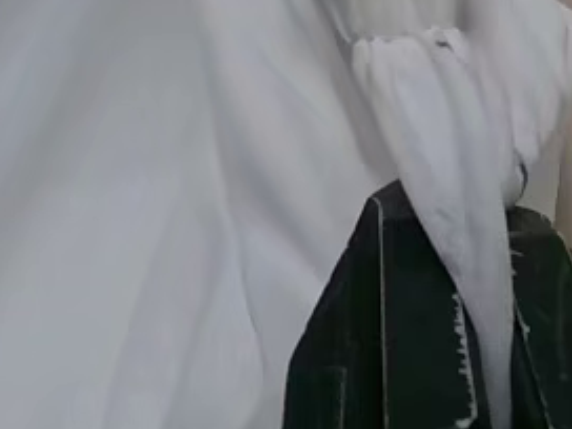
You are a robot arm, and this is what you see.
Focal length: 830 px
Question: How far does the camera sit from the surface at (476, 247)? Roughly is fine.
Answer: Maybe 68 mm.

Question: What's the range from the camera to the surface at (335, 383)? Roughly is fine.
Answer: It's 63 mm away.

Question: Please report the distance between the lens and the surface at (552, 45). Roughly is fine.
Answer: 103 mm or so.

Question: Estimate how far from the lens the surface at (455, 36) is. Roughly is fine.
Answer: Around 78 mm.

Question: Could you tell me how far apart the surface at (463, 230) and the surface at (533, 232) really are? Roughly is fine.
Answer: About 6 mm, straight-line.

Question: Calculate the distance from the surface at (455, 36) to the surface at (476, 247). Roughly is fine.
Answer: roughly 22 mm

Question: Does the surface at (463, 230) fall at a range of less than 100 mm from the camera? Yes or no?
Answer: yes

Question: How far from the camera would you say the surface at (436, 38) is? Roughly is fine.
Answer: 78 mm.

